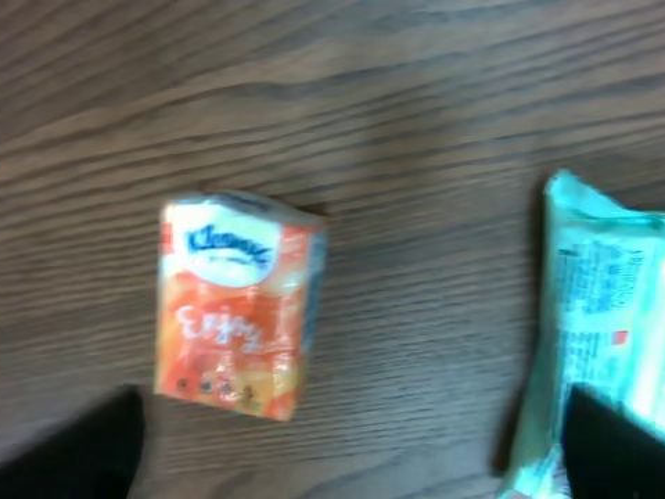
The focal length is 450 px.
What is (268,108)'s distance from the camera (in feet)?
0.532

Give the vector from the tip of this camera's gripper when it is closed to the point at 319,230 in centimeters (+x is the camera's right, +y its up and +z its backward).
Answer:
(-0.6, 4.0, -5.7)

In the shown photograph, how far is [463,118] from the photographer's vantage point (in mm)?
152

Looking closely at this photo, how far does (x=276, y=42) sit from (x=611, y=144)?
11.9 cm

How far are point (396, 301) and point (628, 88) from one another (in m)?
0.106

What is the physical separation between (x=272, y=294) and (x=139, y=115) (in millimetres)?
86

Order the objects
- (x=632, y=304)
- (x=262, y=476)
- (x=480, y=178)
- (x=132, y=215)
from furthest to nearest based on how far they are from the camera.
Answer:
(x=262, y=476) > (x=132, y=215) > (x=480, y=178) > (x=632, y=304)

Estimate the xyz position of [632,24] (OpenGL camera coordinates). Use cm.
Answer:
(9.4, 7.0, -13.6)

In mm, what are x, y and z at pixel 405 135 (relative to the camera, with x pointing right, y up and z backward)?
(26, 40, -156)

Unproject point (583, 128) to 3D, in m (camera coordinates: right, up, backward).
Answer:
(0.084, 0.040, -0.146)

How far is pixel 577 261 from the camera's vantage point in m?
0.135

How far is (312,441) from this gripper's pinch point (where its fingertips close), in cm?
11.2

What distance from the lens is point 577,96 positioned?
0.473 feet

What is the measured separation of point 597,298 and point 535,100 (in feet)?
0.220

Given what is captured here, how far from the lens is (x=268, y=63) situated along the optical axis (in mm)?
158

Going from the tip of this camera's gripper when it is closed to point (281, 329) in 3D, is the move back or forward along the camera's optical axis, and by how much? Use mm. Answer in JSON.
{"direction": "forward", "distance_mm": 59}

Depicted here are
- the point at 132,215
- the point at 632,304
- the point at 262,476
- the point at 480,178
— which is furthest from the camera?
the point at 262,476

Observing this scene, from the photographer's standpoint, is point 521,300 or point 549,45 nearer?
point 549,45

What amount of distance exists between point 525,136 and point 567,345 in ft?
0.231

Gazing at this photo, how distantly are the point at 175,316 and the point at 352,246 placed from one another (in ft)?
0.222

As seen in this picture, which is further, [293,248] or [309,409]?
[309,409]

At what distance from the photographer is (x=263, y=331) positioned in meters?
0.155

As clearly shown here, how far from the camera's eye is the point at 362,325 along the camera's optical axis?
178mm

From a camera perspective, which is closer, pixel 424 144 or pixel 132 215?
pixel 424 144

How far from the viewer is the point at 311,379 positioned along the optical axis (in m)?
0.188

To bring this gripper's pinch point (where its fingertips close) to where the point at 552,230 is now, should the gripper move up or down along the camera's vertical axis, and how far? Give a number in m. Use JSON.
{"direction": "up", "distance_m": 0.040}

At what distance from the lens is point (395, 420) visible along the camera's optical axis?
186mm
